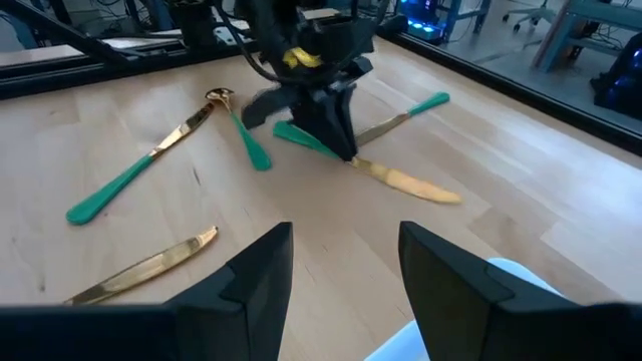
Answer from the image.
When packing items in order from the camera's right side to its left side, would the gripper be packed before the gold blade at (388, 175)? no
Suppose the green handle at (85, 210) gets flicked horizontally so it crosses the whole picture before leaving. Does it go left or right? right
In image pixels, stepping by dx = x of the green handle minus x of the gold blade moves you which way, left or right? left
